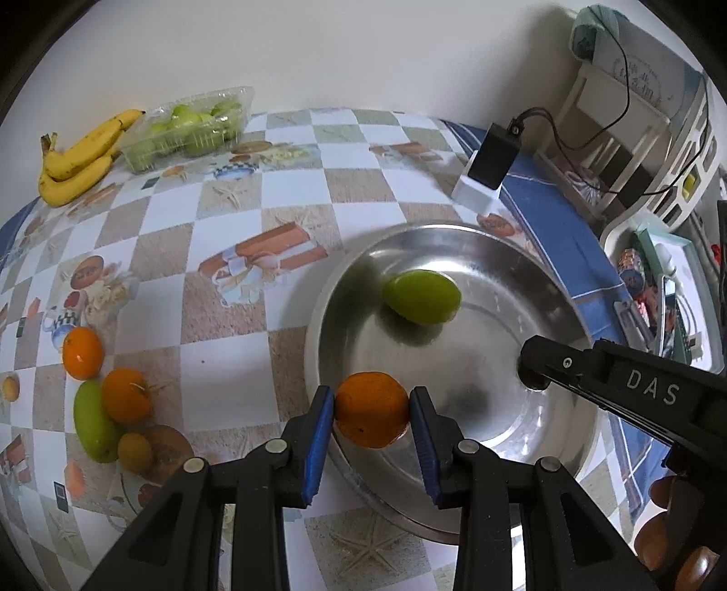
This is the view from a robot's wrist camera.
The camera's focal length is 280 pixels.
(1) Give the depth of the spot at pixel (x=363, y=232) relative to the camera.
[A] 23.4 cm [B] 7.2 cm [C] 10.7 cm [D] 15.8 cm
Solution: A
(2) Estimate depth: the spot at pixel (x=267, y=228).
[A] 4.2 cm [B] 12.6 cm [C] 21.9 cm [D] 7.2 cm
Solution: C
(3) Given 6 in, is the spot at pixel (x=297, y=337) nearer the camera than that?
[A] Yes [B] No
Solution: B
